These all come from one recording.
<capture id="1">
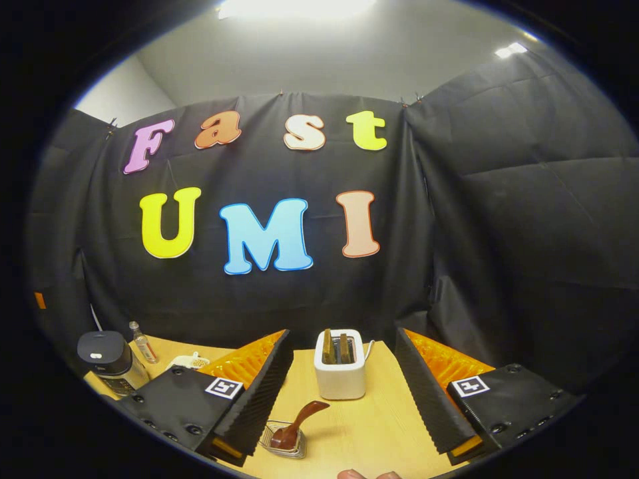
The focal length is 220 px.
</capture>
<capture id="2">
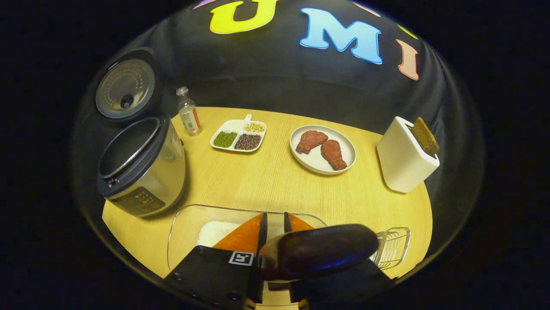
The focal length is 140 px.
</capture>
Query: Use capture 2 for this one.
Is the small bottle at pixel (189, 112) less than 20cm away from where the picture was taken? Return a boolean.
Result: false
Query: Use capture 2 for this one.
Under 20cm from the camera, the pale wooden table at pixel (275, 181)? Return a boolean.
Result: false
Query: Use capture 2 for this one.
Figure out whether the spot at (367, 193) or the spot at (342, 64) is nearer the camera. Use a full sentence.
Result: From the camera's viewpoint, the closer of the spot at (342, 64) and the spot at (367, 193) is the spot at (367, 193).
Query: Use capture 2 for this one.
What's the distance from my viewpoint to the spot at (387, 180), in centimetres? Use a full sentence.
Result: The spot at (387, 180) is at a depth of 30cm.
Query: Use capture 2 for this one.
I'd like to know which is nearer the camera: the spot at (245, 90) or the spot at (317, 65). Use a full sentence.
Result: Of the spot at (317, 65) and the spot at (245, 90), the one nearer the lens is the spot at (317, 65).
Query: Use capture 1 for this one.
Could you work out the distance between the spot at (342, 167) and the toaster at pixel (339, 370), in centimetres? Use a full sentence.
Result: Measured point to point, the spot at (342, 167) and the toaster at pixel (339, 370) are 86cm apart.
